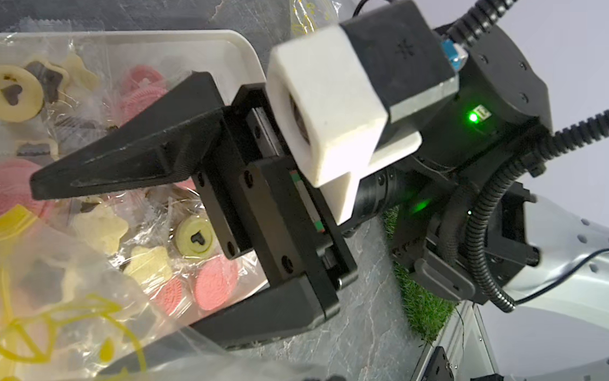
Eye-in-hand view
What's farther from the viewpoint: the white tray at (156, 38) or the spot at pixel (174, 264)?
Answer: the white tray at (156, 38)
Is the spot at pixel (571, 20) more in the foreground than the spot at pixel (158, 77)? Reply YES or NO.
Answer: NO
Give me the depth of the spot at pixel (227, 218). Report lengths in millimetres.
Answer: 168 millimeters
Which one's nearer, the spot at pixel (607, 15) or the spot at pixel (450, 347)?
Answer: the spot at pixel (607, 15)
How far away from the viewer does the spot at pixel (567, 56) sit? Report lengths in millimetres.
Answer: 574 millimeters
